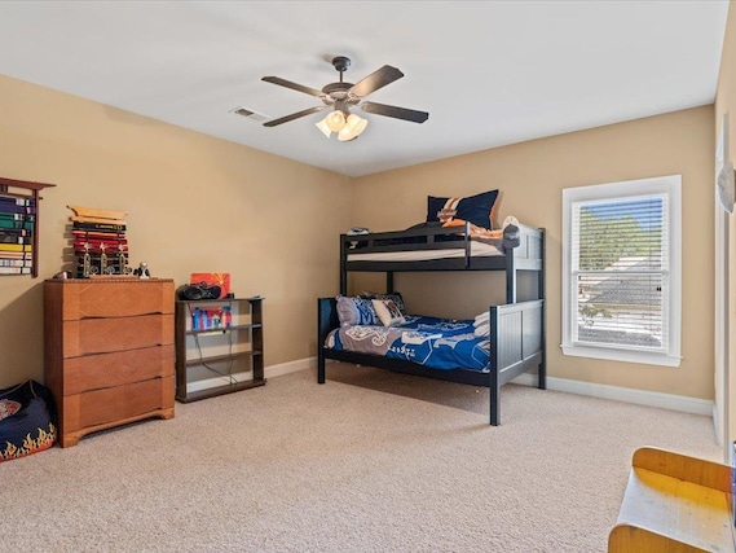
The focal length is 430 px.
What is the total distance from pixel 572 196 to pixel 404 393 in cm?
238

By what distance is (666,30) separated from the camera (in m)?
2.39

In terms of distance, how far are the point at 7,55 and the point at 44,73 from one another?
24 cm

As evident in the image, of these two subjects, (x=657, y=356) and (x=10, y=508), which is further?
(x=657, y=356)

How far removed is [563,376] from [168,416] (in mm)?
3442

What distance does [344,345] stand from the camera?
409 cm

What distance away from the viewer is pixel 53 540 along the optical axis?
1710mm

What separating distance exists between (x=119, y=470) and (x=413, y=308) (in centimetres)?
342

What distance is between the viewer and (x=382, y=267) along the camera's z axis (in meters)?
4.22

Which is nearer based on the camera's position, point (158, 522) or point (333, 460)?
point (158, 522)

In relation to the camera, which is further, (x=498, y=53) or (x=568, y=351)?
(x=568, y=351)

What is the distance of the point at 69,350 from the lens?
2.65 metres

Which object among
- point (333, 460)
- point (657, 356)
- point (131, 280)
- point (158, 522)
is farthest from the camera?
point (657, 356)

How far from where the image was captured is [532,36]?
243cm

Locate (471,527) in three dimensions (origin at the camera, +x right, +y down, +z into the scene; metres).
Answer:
(0.44, 1.08, 1.87)

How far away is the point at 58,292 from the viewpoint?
268 centimetres

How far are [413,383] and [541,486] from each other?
210cm

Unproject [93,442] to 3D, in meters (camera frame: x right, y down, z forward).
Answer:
(-1.79, 1.08, 2.72)

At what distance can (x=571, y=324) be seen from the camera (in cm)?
403

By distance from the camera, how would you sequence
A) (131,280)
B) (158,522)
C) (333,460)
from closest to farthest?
(158,522) < (333,460) < (131,280)

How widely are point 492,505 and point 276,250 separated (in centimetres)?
332

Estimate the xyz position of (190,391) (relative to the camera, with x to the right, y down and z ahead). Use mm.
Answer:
(-1606, 1041, 3805)

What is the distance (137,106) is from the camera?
10.9ft
